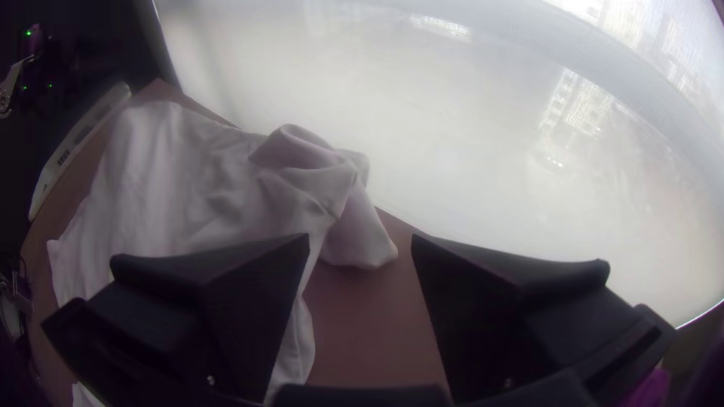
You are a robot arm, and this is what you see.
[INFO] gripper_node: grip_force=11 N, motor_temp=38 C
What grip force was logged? The logged grip force was 11 N.
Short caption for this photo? Gripper above a crumpled pale garment
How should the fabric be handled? Pinch a raised fold gently and lift slowly so it doesn't snag.
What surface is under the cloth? A brown tabletop
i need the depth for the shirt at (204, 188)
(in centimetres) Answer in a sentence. The camera's distance to the shirt at (204, 188) comes out to 27.4 centimetres.
